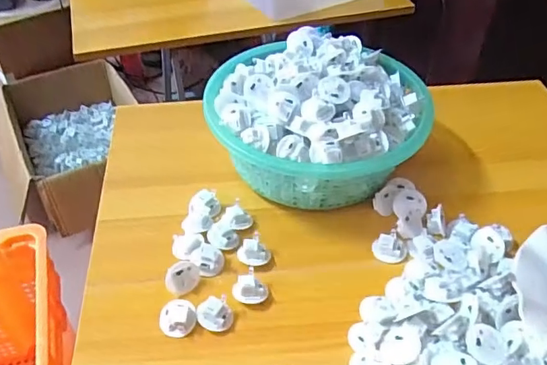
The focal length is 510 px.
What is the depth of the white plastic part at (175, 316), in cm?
45.2
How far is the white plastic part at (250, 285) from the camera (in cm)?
46.7
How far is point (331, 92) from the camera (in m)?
0.51
